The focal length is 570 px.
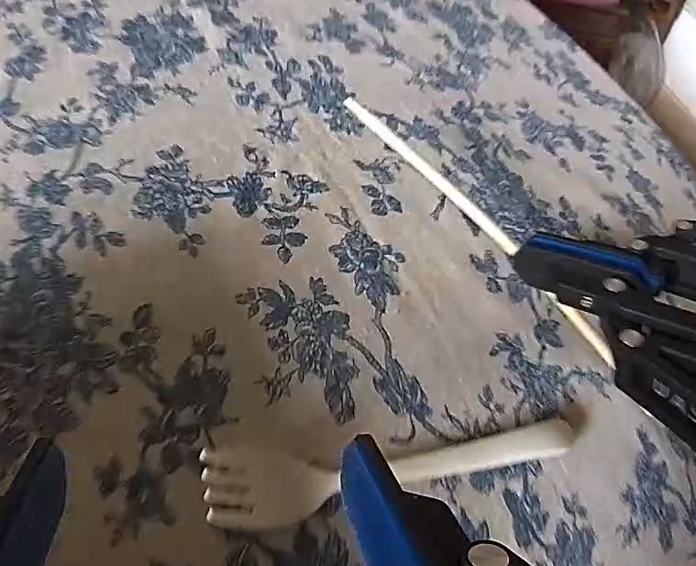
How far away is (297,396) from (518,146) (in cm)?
20.9

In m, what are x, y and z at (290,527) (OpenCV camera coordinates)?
(-0.015, 0.077, 0.166)

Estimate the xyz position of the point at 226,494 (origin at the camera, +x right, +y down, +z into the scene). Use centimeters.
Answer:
(-3.6, 6.7, 16.6)

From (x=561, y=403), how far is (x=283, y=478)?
123 mm

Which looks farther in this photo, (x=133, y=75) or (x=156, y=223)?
(x=133, y=75)

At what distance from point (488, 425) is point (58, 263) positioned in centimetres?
17.5

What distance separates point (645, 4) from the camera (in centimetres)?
130.4

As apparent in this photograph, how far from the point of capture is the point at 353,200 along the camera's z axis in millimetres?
252

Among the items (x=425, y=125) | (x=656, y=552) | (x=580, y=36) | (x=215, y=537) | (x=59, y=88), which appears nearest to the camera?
(x=215, y=537)

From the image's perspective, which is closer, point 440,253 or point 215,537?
point 215,537

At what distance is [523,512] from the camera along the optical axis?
19.2 cm

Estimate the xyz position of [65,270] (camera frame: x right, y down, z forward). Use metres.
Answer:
(-0.105, -0.005, 0.192)

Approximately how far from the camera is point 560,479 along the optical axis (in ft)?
0.67

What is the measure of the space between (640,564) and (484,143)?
0.741 ft

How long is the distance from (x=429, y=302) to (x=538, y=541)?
105 millimetres

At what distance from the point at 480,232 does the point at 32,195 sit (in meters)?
0.20

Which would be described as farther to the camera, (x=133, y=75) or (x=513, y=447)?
(x=133, y=75)

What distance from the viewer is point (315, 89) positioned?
0.29m

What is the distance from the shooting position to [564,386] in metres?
0.23

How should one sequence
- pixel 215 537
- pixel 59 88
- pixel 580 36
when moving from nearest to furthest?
pixel 215 537 < pixel 59 88 < pixel 580 36

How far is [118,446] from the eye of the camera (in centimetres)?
16.4

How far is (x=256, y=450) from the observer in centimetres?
17.7

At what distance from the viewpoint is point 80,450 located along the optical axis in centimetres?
15.8
